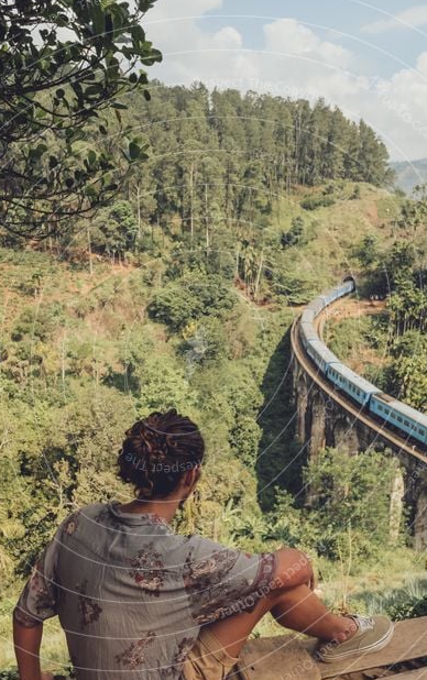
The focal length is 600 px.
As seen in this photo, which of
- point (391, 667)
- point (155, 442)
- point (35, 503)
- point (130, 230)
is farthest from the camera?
point (35, 503)

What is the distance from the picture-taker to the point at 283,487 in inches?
688

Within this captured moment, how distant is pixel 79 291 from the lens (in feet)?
30.2

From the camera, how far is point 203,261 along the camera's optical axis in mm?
10483

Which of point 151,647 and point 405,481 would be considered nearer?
point 151,647

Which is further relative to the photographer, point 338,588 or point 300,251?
point 300,251

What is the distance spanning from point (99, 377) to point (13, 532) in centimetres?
444

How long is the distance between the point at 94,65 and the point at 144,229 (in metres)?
8.20

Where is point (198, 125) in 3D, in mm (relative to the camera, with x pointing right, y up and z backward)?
(-250, 3473, -10134)

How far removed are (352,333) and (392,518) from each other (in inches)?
251

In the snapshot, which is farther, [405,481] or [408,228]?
[408,228]

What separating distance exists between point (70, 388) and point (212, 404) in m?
2.44

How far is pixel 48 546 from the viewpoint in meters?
1.82

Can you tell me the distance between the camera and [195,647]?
190 cm

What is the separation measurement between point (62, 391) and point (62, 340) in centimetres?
169

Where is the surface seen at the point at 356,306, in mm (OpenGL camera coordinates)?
(4543, 1051, -19581)

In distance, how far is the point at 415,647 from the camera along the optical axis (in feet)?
7.58

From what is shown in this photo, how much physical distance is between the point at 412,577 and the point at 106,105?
30.5 feet

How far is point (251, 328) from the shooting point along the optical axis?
1063 cm

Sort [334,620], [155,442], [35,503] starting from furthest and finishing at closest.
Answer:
1. [35,503]
2. [334,620]
3. [155,442]

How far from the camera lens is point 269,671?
6.74 feet

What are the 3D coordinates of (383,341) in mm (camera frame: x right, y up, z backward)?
(5318, -71, -19142)

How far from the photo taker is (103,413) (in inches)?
344
